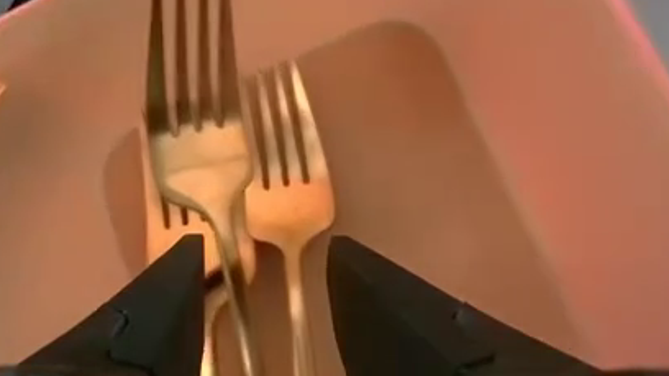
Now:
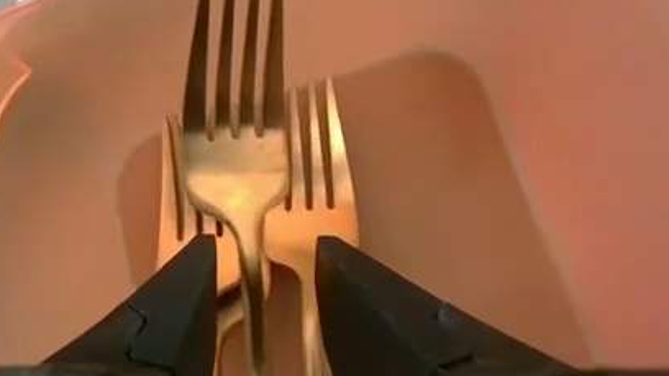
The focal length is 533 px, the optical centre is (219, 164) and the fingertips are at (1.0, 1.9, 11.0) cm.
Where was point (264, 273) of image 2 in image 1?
[245, 253]
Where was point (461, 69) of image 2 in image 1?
[419, 36]
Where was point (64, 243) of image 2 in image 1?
[58, 240]
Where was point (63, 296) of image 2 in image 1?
[62, 289]
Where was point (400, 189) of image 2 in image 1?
[371, 158]
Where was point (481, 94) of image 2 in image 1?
[439, 58]
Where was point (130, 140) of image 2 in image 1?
[106, 139]
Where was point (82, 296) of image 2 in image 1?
[81, 287]
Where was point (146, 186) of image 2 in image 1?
[130, 176]
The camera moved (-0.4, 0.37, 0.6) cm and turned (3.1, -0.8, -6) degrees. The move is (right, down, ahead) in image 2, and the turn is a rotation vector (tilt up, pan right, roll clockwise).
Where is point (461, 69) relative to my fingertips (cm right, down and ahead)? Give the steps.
Match in image 1: (419, 36)
Lens distortion: small
Without the rotation = (419, 36) rotated by (-3.1, 0.8, 6) degrees = (436, 87)
Parallax in x = 436 - 461 = -25 px
Pixels from centre = 436 - 219 = 217 px
Depth = (focal length * move right - pixels from centre * move ahead) / parallax = (533 * (-0.4) - 217 * 0.6) / (-25) = (-213.2 - 130.2) / (-25) = -343.4 / (-25) = 13.7 cm
Right of the camera = (x - centre x) * depth / focal length = (461 - 219) * 13.7 / 533 = 6.2 cm
Down from the camera = (y - centre y) * depth / focal length = (69 - 164) * 13.7 / 533 = -2.4 cm
Offset = (right, down, depth) - fingertips = (6.2, -2.4, 13.7) - (1.0, 1.9, 11.0) = (5.2, -4.3, 2.7) cm
Would the fingertips close on that exact spot? no
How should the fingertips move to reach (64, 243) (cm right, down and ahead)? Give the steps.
Match in image 1: (58, 240)
Lens distortion: small
Without the rotation = (58, 240) rotated by (-3.1, 0.8, 6) degrees = (56, 252)
Parallax in y = 252 - 243 = 9 px, too small to triangulate
Depth: about 15.6 cm
Right of the camera = (x - centre x) * depth / focal length = (64 - 219) * 15.6 / 533 = -4.5 cm
Down from the camera = (y - centre y) * depth / focal length = (243 - 164) * 15.6 / 533 = 2.3 cm
Offset = (right, down, depth) - fingertips = (-4.5, 2.3, 15.6) - (1.0, 1.9, 11.0) = (-5.5, 0.4, 4.6) cm
Would the fingertips close on that exact spot? no
